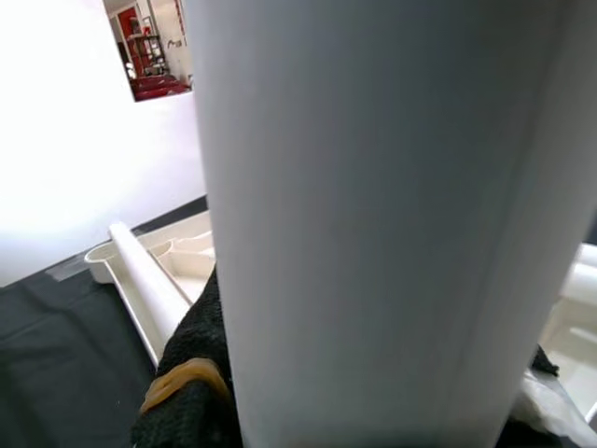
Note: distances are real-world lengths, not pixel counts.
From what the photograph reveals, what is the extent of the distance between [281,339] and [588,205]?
46 millimetres

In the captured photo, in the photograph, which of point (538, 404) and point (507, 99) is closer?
point (507, 99)

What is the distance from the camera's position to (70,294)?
1.448 feet

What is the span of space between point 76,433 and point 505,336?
1.018 ft

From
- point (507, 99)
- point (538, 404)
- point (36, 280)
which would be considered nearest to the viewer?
point (507, 99)

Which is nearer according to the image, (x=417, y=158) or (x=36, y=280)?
(x=417, y=158)

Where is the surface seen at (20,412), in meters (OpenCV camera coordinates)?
(-0.215, 0.145, 0.292)

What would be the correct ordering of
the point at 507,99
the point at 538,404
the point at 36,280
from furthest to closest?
the point at 36,280 → the point at 538,404 → the point at 507,99

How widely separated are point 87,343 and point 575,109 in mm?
410

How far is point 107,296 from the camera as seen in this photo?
424 mm

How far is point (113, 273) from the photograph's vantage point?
16.52 inches

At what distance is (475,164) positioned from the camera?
0.041 metres

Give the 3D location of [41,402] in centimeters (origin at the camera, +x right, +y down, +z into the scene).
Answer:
(-20.2, 14.1, 29.7)

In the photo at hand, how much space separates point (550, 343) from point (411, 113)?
0.995 ft

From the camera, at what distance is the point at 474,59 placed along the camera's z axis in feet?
0.122

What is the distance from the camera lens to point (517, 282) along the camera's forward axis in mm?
50

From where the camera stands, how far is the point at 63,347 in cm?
35.5

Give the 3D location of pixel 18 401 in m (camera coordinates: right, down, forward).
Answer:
(-0.224, 0.143, 0.302)

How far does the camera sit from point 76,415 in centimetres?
28.1

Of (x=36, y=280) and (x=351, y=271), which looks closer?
(x=351, y=271)

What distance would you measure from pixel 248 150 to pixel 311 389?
0.123ft

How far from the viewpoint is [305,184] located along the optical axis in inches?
1.79

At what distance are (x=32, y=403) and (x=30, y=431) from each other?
1.22 inches
